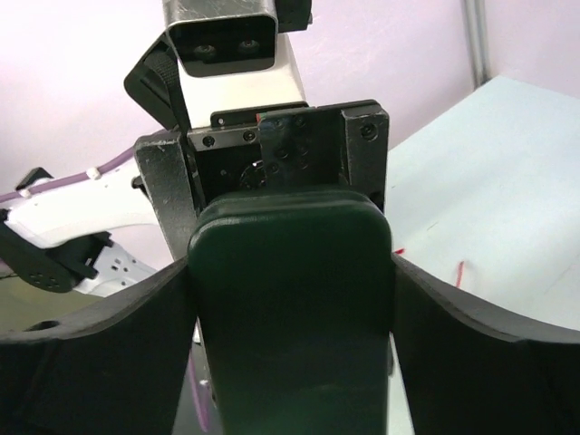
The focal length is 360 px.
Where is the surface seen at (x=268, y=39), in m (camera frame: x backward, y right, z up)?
(-0.147, -0.011, 0.075)

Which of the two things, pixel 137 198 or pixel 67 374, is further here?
pixel 137 198

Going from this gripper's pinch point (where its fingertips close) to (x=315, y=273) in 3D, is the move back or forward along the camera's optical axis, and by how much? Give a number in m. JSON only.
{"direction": "back", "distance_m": 0.028}

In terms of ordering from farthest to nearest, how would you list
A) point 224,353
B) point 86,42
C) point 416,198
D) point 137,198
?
point 416,198 > point 86,42 > point 137,198 > point 224,353

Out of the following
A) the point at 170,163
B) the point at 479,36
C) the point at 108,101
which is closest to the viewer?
the point at 170,163

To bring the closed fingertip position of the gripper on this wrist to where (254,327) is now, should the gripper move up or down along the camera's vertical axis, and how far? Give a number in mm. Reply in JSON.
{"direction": "down", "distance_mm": 22}

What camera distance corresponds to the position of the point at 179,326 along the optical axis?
0.121 m

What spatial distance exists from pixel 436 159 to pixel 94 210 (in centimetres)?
65.4

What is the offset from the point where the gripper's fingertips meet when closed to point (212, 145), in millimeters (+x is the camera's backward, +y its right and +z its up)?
(-31, -40, 55)

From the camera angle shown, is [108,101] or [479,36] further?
[479,36]

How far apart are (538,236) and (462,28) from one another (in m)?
0.504

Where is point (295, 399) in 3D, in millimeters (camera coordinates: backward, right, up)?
(-138, 1, -70)

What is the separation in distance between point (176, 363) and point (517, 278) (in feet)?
1.813

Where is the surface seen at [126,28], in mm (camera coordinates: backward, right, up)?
(-567, -271, 310)

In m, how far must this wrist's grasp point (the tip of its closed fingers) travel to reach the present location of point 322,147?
0.062

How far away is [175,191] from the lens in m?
0.168

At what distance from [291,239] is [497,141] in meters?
0.731

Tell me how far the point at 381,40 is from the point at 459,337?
0.780 metres

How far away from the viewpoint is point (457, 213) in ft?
2.108

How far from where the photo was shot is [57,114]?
1.973 ft

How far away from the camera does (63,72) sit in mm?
571

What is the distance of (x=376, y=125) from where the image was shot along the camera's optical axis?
163 millimetres

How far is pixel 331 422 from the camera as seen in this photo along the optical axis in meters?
0.139

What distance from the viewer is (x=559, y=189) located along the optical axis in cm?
57.8

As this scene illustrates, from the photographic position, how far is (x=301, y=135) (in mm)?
174

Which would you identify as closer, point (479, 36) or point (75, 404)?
point (75, 404)

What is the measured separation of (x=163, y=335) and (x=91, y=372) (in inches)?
1.47
